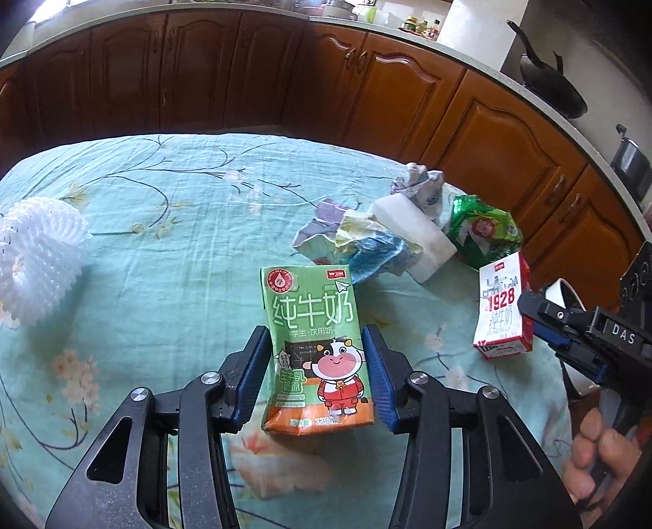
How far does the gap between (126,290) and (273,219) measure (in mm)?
123

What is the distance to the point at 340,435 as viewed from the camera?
11.3 cm

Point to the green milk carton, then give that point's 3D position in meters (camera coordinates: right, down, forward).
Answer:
[316,354], at (0.001, 0.038, 0.106)

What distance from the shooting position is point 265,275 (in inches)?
4.71

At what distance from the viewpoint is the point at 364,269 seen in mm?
147

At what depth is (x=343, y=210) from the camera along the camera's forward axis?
158 millimetres

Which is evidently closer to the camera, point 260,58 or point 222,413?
point 222,413

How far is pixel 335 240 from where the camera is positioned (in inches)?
5.75

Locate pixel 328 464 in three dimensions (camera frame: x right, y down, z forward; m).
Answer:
(0.007, 0.102, 0.101)

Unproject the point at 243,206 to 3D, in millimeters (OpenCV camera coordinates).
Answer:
(-58, -50, 198)

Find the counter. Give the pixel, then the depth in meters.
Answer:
(163, 252), 0.151 meters

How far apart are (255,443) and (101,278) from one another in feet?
0.464

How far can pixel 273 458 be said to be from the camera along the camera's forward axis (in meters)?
0.097

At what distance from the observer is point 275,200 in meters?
0.213

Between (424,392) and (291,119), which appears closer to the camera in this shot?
(424,392)

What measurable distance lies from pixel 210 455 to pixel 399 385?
6.1 cm

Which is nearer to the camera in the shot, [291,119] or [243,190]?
[243,190]

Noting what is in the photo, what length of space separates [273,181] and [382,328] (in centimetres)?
16.6

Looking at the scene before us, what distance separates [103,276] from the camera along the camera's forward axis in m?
0.126
